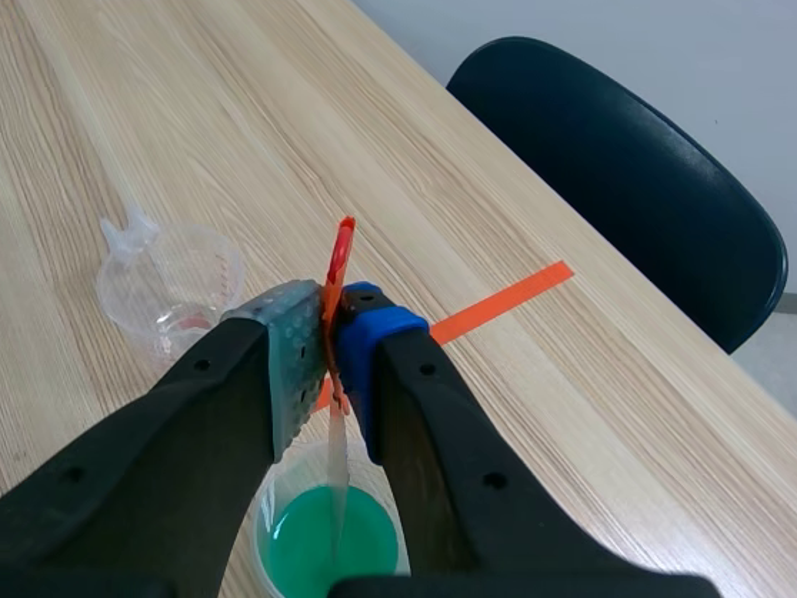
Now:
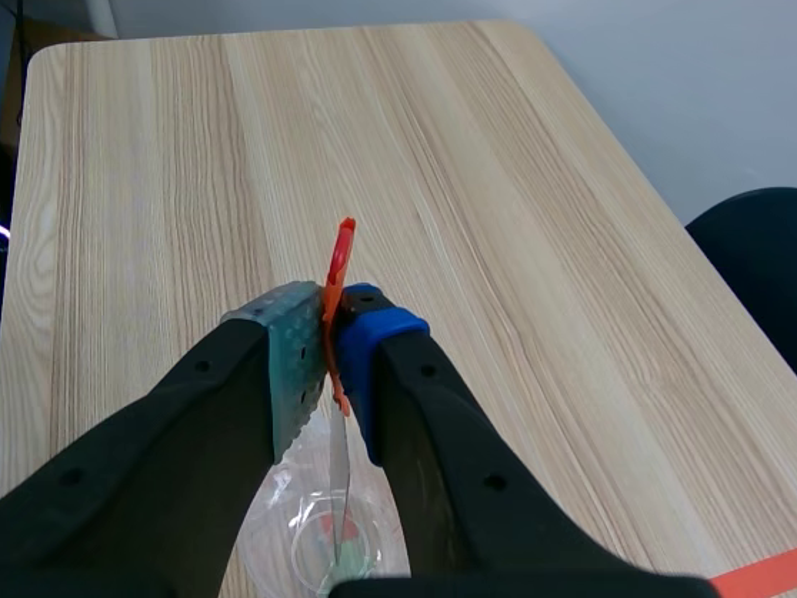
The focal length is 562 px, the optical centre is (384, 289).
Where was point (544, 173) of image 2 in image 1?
[327, 64]
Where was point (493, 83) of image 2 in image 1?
[275, 3]
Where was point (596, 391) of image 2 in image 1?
[385, 204]
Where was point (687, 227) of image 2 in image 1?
[448, 87]
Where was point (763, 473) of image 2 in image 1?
[512, 233]
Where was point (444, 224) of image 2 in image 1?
[248, 112]
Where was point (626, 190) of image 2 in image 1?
[395, 67]
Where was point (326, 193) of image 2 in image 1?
[140, 104]
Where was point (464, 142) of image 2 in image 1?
[256, 50]
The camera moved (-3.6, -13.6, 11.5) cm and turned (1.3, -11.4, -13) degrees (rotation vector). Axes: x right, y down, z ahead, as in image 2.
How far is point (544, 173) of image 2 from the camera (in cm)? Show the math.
Match in image 1: (327, 64)
Lens distortion: small
Without the rotation = (327, 64) rotated by (-1.3, 11.4, 13) degrees = (489, 82)
Disparity in y = 82 − 173 = -91 px
Pixels from centre = 82 − 289 = -207 px
Depth = (focal length × move down − pixels from centre × move ahead) ÷ disparity = (562 × (-13.6) − (-207) × 11.5) ÷ (-91) = (-7643.2 − (-2380.5)) ÷ (-91) = -5262.7 ÷ (-91) = 57.8 cm
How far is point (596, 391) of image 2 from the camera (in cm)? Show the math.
Match in image 1: (385, 204)
Lens distortion: small
Without the rotation = (385, 204) rotated by (-1.3, 11.4, 13) degrees = (515, 230)
Disparity in y = 230 − 391 = -161 px
Pixels from centre = 230 − 289 = -59 px
Depth = (focal length × move down − pixels from centre × move ahead) ÷ disparity = (562 × (-13.6) − (-59) × 11.5) ÷ (-161) = (-7643.2 − (-678.5)) ÷ (-161) = -6964.7 ÷ (-161) = 43.3 cm
